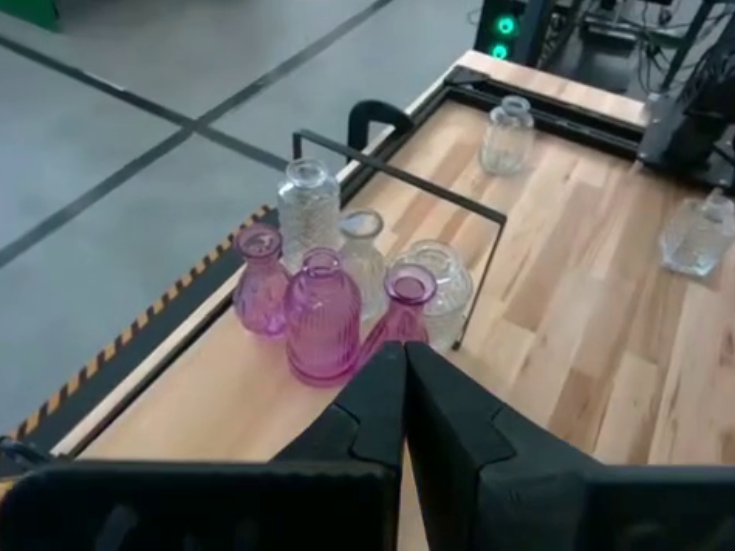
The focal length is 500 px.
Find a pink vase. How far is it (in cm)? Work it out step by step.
Location: (322, 302)
Endpoints: (287, 316), (359, 316)
Span in pixels = 359 − 287 = 72 px
Physical span ≈ 5.6 cm
Distance from the camera = focal length × physical span ÷ span in pixels = 500 × 5.6 ÷ 72 = 38.9 cm
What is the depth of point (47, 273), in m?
1.658
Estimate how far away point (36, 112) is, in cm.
225.1
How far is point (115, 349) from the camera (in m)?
1.471
